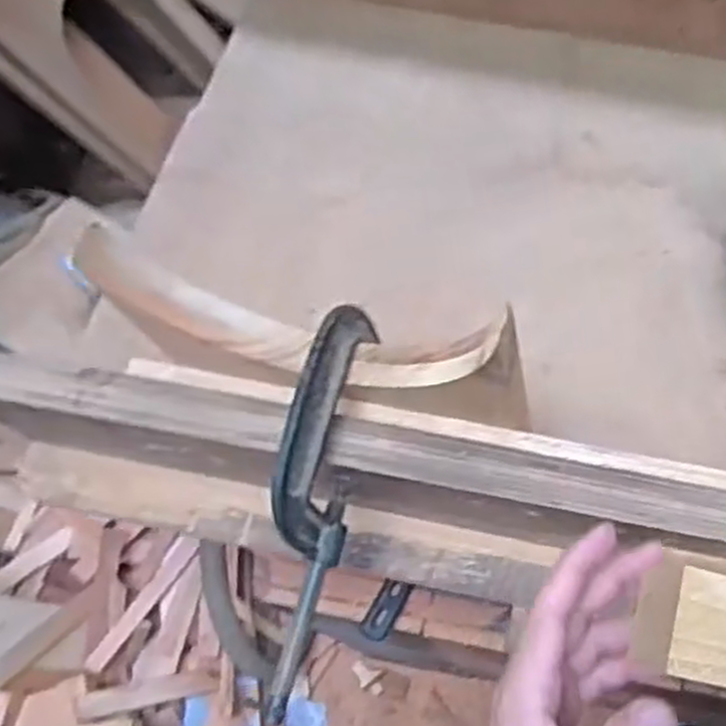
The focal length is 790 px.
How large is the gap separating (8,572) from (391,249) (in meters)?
1.307

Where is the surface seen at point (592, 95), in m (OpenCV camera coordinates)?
(0.239, -0.265, 0.807)

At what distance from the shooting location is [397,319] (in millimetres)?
717

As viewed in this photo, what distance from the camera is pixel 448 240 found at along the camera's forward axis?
0.746 m

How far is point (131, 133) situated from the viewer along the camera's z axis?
222.4 cm

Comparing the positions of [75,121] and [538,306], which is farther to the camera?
[75,121]

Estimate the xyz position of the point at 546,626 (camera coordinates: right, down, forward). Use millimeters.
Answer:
(78, 112, 314)

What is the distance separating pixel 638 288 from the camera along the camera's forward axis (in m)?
0.674

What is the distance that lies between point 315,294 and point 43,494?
0.906 feet

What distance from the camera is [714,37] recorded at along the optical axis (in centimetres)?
74.4

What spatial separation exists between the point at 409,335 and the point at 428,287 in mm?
52

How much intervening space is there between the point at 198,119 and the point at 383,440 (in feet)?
1.592

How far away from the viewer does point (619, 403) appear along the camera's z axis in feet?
2.054

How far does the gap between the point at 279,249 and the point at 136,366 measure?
19.8 cm

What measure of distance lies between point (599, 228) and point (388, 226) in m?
0.196

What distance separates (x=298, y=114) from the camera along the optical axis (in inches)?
35.01

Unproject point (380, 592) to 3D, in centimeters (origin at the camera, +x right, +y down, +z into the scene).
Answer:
(2.7, 27.5, 93.0)

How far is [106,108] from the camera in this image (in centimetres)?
217.6

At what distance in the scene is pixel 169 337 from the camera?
0.574 metres
